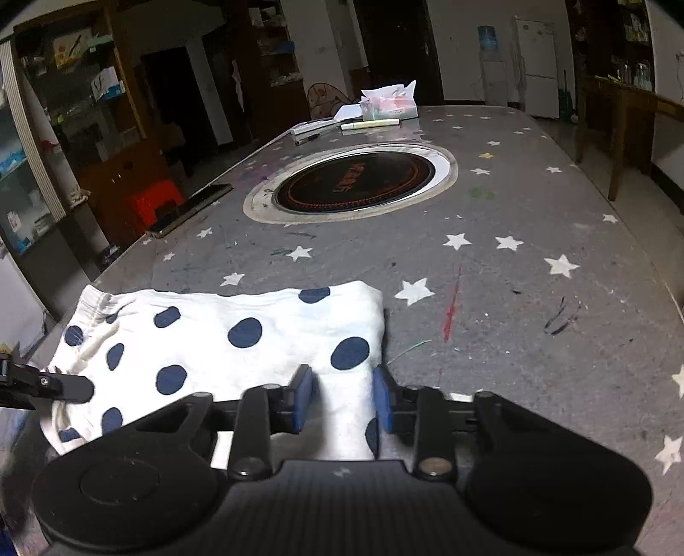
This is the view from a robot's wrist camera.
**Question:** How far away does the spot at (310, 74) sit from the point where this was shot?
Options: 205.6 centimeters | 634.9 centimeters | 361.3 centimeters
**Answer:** 361.3 centimeters

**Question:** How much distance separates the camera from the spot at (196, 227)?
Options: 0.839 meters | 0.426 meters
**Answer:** 0.426 meters

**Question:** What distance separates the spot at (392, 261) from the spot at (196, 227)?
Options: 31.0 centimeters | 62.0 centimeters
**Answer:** 31.0 centimeters

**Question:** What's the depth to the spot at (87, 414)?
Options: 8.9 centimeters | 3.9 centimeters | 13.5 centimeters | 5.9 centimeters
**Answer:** 13.5 centimeters

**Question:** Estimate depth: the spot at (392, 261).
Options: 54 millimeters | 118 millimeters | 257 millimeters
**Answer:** 257 millimeters

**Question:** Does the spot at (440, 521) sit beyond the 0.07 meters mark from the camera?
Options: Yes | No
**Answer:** No

